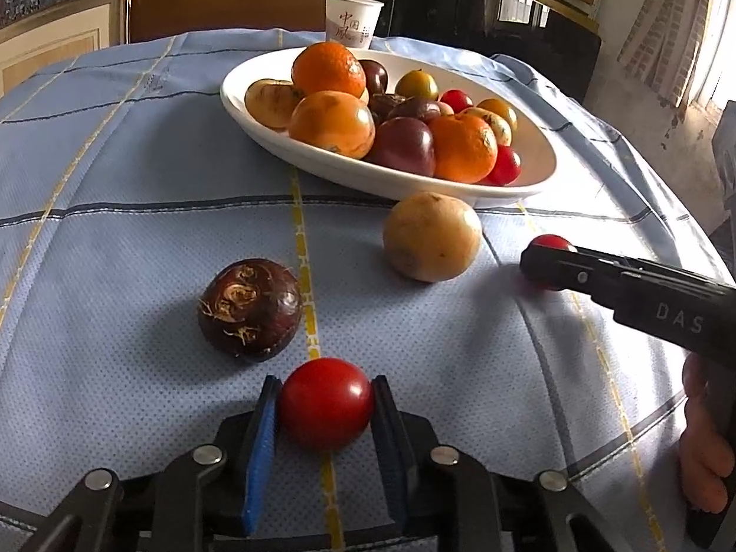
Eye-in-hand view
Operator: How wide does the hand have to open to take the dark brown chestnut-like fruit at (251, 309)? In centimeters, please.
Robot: 3.7 cm
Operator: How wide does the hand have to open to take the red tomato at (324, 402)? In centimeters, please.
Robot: 2.9 cm
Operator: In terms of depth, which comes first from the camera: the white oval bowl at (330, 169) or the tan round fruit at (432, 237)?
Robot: The tan round fruit
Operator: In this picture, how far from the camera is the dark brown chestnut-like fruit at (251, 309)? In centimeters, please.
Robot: 12.6 cm
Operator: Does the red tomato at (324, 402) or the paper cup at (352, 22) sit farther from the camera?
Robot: The paper cup
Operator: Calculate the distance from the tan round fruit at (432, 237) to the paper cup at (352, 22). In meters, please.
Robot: 0.357 m
